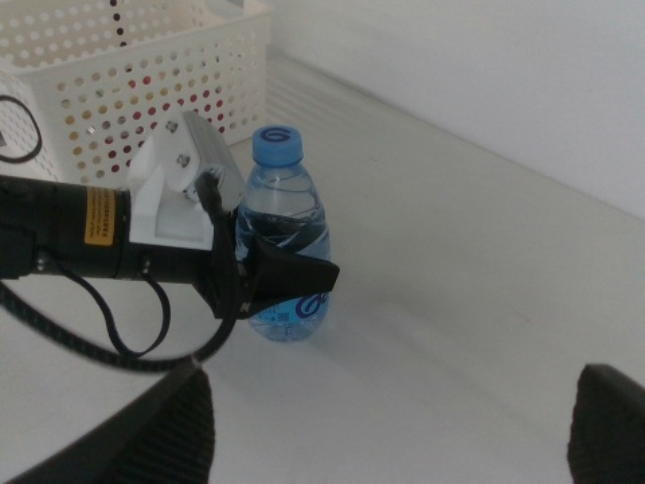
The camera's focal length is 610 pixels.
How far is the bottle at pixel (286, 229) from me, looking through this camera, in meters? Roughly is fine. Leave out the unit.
0.40
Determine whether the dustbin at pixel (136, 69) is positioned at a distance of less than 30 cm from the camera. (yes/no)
No
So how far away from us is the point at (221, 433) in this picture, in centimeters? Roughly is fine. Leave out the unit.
41
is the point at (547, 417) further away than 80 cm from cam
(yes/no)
No
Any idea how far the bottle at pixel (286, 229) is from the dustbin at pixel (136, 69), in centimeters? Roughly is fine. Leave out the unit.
26
